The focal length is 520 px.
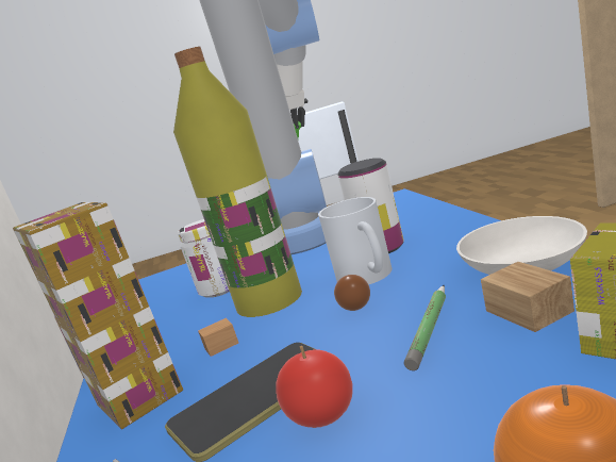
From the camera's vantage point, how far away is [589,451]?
0.765 feet

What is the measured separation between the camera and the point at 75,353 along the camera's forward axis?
1.632ft

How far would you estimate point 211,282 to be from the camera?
718mm

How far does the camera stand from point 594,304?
1.243ft

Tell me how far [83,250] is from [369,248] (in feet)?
1.042

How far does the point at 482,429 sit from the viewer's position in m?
0.353

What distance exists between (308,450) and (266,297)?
0.854ft

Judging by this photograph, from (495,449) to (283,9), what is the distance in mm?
854

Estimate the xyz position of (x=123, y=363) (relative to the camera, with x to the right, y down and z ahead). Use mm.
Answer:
(-168, 121, 470)

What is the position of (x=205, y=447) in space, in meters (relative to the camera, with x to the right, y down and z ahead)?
(-0.080, 0.169, 0.401)

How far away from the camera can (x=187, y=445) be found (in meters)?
0.410

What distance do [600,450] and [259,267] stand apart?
42.6cm

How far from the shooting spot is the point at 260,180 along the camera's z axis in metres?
0.601

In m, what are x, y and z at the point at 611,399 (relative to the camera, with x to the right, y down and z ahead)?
(0.151, 0.084, 0.258)

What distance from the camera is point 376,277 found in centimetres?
63.0

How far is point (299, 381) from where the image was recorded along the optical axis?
0.380 meters
